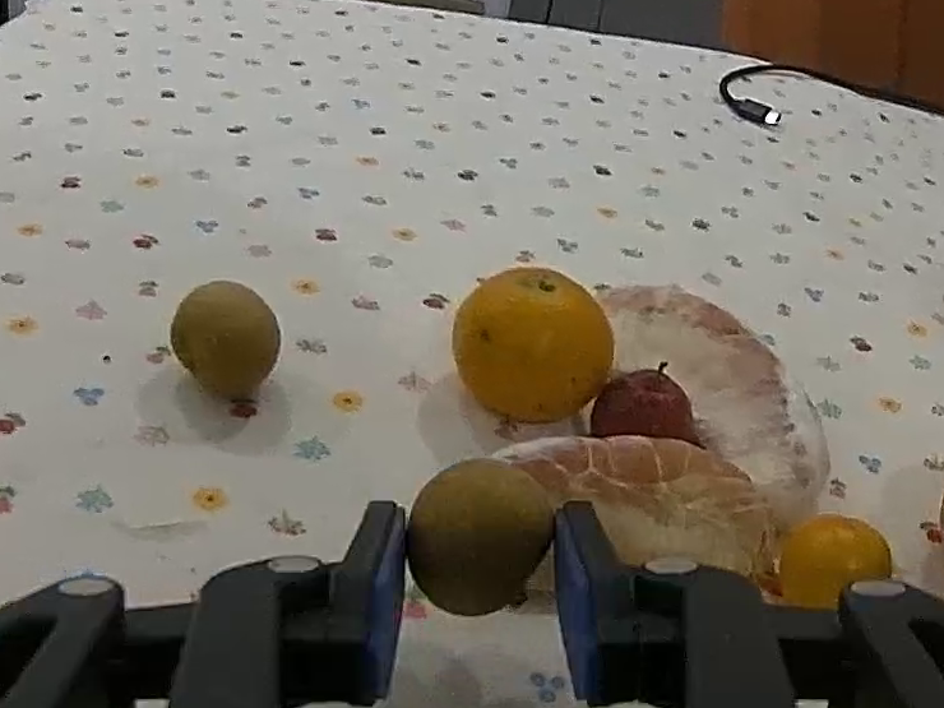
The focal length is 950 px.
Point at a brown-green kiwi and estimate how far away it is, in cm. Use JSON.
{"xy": [480, 536], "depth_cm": 14.3}
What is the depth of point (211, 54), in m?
0.412
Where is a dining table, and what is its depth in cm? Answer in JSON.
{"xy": [12, 163], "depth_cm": 29.5}
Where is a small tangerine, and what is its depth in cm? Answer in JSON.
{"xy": [834, 559], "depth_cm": 18.2}
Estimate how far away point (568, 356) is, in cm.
22.3
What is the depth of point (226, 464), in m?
0.203
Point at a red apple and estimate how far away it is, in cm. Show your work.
Location: (643, 406)
Opposite edges: (594, 398), (692, 407)
Apparent span = √((692 − 594)² + (407 − 398)²) = 98 px
Actual span ≈ 2.4 cm
Distance from the camera = focal length × actual span / apparent span = 950 × 2.4 / 98 = 23.3 cm
